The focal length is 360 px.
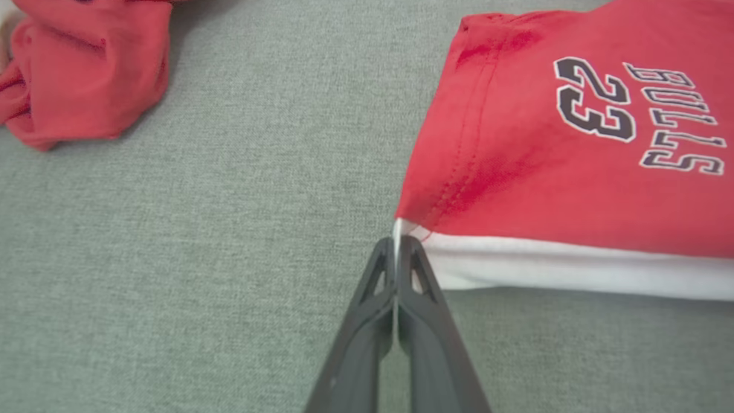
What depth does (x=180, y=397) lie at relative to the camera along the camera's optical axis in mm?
119

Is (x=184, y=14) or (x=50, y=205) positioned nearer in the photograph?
(x=50, y=205)

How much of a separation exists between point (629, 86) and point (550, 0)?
0.098 metres

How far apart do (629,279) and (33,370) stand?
214 mm

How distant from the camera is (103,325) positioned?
0.133 metres

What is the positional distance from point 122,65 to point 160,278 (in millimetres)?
102

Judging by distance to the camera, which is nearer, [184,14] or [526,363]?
[526,363]

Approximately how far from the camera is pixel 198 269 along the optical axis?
0.139 meters

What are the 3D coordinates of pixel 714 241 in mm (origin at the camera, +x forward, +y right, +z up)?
(105, 112, -11)

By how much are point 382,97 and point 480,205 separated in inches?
3.05

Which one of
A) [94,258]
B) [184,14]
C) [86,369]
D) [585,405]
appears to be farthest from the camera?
[184,14]

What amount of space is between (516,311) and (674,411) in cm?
5.5

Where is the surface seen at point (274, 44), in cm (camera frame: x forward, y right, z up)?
(21.0, -5.1, 9.0)

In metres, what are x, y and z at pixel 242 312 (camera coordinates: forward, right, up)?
(0.130, -0.045, -0.039)

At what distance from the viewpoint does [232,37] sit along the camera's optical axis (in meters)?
0.220

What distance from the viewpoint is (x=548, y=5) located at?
8.27 inches

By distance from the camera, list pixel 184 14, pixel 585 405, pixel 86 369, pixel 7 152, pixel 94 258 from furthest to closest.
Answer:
pixel 184 14
pixel 7 152
pixel 94 258
pixel 86 369
pixel 585 405

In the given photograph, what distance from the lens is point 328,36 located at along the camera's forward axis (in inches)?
8.24

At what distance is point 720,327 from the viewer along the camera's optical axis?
0.106m

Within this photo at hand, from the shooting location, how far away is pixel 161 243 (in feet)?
0.481

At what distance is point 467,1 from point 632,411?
0.735ft

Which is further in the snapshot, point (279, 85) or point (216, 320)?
point (279, 85)

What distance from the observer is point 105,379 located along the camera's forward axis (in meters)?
0.124
